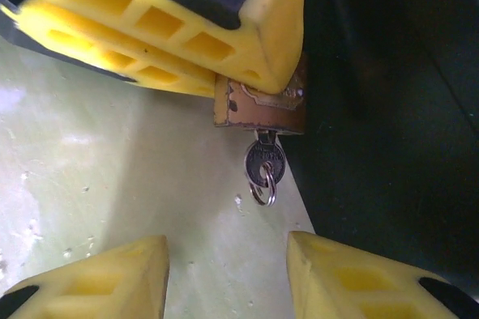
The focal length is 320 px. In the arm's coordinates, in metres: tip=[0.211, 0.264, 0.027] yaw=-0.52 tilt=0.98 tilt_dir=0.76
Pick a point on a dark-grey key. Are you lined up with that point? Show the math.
Dark-grey key: pixel (265, 163)
Spot straight below the gripper: (209, 254)
Offset right in the image: about 0.012 m
Offset up in the image: about 0.026 m
Image right, in the arm's axes = (cos(yaw), sin(yaw)) = (cos(-0.52), sin(-0.52)) = (0.868, -0.497)
Image up, in the arm's axes = (-sin(yaw), cos(yaw)) = (0.497, 0.868)
Move = offset right * image right + offset up * image up = 0.012 * (0.868, -0.497) + 0.026 * (0.497, 0.868) = (0.023, 0.017) m
Goal = tip + move = (0.211, 0.264) + (0.023, 0.017) = (0.234, 0.281) m
Length of the move = sqrt(0.023^2 + 0.017^2) = 0.029 m
Lined up (within 0.02 m)? 0.029 >= 0.02, so no
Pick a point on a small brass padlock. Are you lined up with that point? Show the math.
Small brass padlock: pixel (260, 108)
Spot straight below the gripper: (209, 254)
Offset right in the image: about -0.001 m
Offset up in the image: about 0.033 m
Image right, in the arm's axes = (cos(yaw), sin(yaw)) = (cos(-0.52), sin(-0.52)) = (0.868, -0.497)
Image up, in the arm's axes = (-sin(yaw), cos(yaw)) = (0.497, 0.868)
Move = offset right * image right + offset up * image up = -0.001 * (0.868, -0.497) + 0.033 * (0.497, 0.868) = (0.016, 0.029) m
Goal = tip + move = (0.211, 0.264) + (0.016, 0.029) = (0.227, 0.293) m
Length of the move = sqrt(0.016^2 + 0.029^2) = 0.033 m
Lined up (within 0.02 m)? 0.033 >= 0.02, so no
